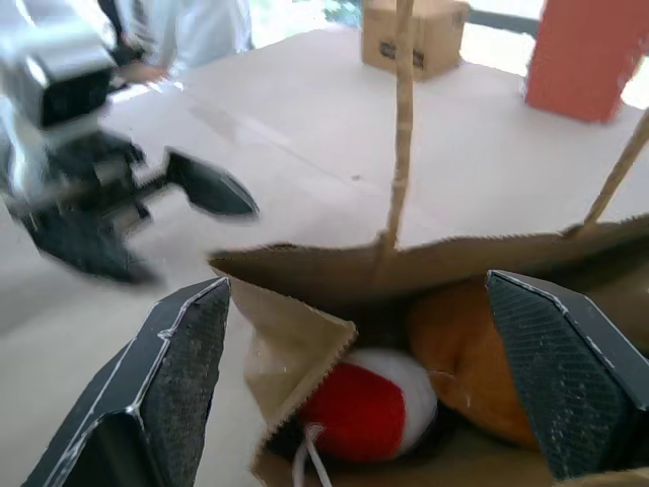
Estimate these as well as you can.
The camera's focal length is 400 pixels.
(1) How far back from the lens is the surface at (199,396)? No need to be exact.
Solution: I'd estimate 8 cm.
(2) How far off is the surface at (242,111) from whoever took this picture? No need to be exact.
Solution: I'd estimate 56 cm.
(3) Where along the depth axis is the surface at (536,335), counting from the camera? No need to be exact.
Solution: Estimated at 8 cm.
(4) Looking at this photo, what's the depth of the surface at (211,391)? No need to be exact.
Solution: Looks like 9 cm.
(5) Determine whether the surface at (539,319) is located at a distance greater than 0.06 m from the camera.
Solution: yes
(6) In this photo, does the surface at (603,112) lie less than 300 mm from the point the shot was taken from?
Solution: no
